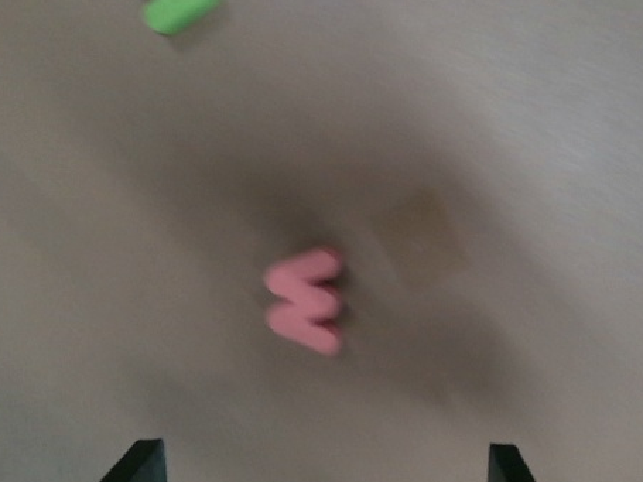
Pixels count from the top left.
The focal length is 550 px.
Of the spot at [642, 373] and the spot at [50, 239], which sits deeper in the scene?
Answer: the spot at [50, 239]
Please verify whether the lens is less than 4 inches from the spot at [380, 281]. True or false?
Answer: false
How far does the camera sit from the spot at [45, 78] in inches?
Answer: 7.9 inches
